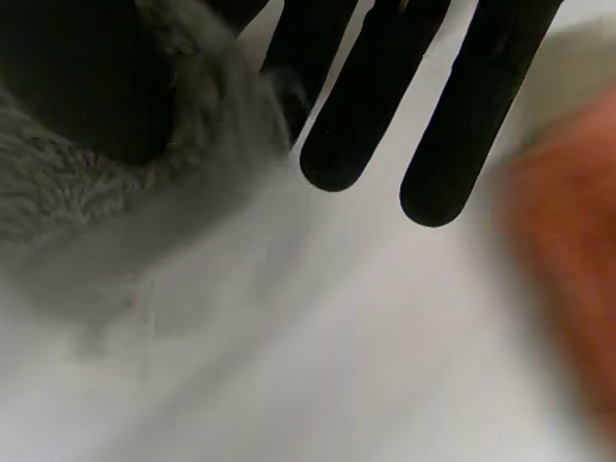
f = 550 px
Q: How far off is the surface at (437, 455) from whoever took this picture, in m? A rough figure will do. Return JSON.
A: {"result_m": 0.28}
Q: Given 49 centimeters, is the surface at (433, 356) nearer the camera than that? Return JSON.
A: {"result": true}
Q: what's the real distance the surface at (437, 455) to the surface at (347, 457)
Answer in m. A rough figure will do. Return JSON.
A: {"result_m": 0.05}
